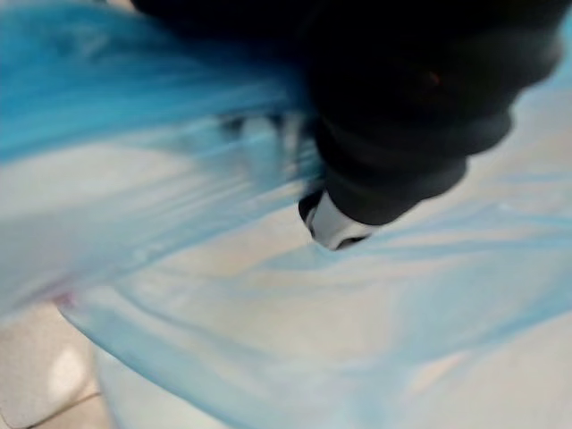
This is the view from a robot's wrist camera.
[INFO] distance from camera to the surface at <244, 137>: 11.6 centimetres.
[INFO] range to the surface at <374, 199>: 7.8 centimetres.
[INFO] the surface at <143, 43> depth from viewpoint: 7.7 centimetres.
